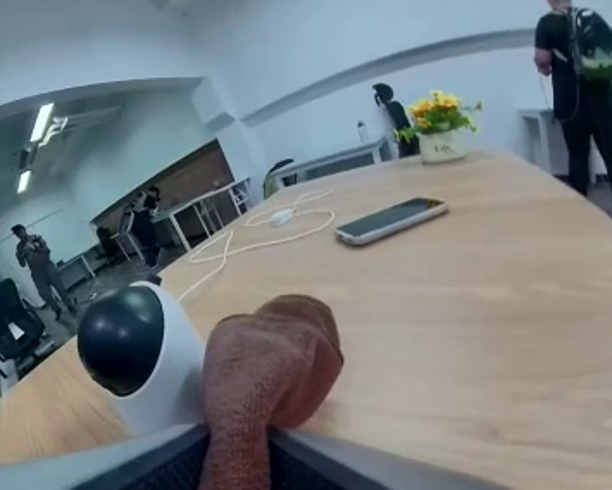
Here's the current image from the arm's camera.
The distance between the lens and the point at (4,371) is 1470 mm.
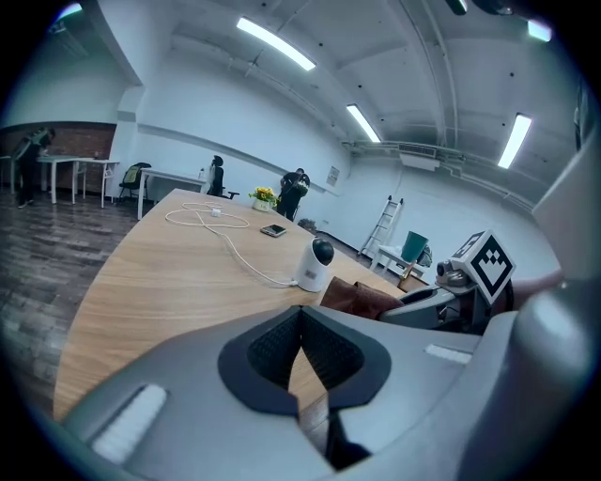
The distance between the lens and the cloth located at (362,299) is 176 mm.
